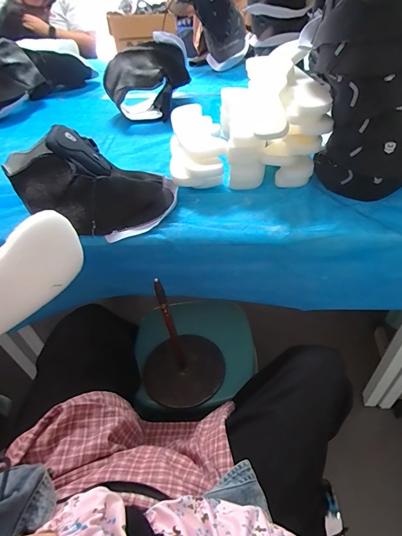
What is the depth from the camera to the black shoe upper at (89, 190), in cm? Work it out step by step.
Edges: (14, 152), (158, 225)
True size across the view ≈ 28.3 cm
Size in the image = √((158 − 14)² + (225 − 152)²) = 161 px
Focal length ≈ 340 px
Distance = focal length × true size / size in the image = 340 × 28.3 / 161 = 59.8 cm
